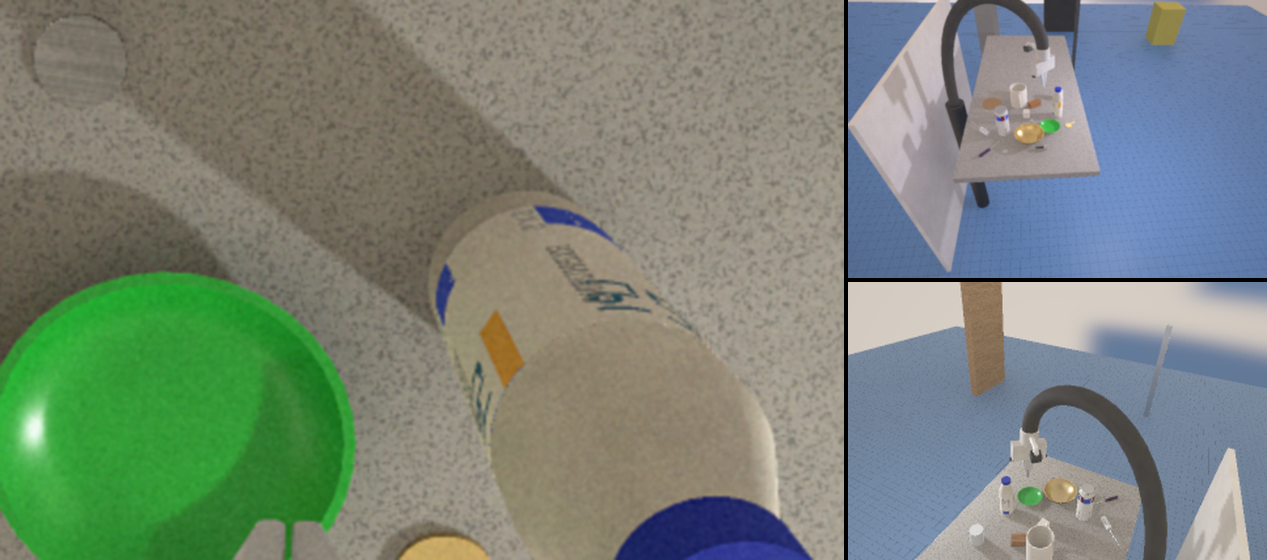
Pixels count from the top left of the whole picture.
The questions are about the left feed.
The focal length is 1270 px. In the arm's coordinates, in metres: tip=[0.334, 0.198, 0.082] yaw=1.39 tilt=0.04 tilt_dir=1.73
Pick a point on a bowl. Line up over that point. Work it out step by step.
Bowl: at (165, 435)
Going straight down, the gripper lands at: (274, 178)
Error right in the image ≈ -0.028 m
Error up in the image ≈ -0.069 m
Image right, in the arm's axes = (cos(yaw), sin(yaw)) = (cos(1.39), sin(1.39)) = (0.180, 0.984)
Image up, in the arm's axes = (-sin(yaw), cos(yaw)) = (-0.984, 0.180)
Move = error right × image right + error up × image up = -0.028 × (0.180, 0.984) + (-0.069) × (-0.984, 0.180) = (0.063, -0.040) m
Goal = tip + move = (0.334, 0.198) + (0.063, -0.040) = (0.397, 0.158) m
Length of the move = √(0.063² + (-0.040)²) = 0.075 m
Already lined up (within 0.02 m)? 0.075 ≥ 0.02, so no
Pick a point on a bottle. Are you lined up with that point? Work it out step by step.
Bottle: at (631, 459)
Going straight down, the gripper lands at: (274, 178)
Error right in the image ≈ 0.055 m
Error up in the image ≈ -0.012 m
Image right, in the arm's axes = (cos(yaw), sin(yaw)) = (cos(1.39), sin(1.39)) = (0.180, 0.984)
Image up, in the arm's axes = (-sin(yaw), cos(yaw)) = (-0.984, 0.180)
Move = error right × image right + error up × image up = 0.055 × (0.180, 0.984) + (-0.012) × (-0.984, 0.180) = (0.022, 0.052) m
Goal = tip + move = (0.334, 0.198) + (0.022, 0.052) = (0.356, 0.250) m
Length of the move = √(0.022² + 0.052²) = 0.056 m
Lined up (within 0.02 m)? 0.056 ≥ 0.02, so no
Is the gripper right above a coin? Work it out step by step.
Coin: at (81, 60)
Going straight down, the gripper lands at: (274, 178)
Error right in the image ≈ -0.047 m
Error up in the image ≈ 0.030 m
Image right, in the arm's axes = (cos(yaw), sin(yaw)) = (cos(1.39), sin(1.39)) = (0.180, 0.984)
Image up, in the arm's axes = (-sin(yaw), cos(yaw)) = (-0.984, 0.180)
Move = error right × image right + error up × image up = -0.047 × (0.180, 0.984) + 0.030 × (-0.984, 0.180) = (-0.038, -0.041) m
Goal = tip + move = (0.334, 0.198) + (-0.038, -0.041) = (0.296, 0.157) m
Length of the move = √((-0.038)² + (-0.041)²) = 0.056 m
Lined up (within 0.02 m)? 0.056 ≥ 0.02, so no
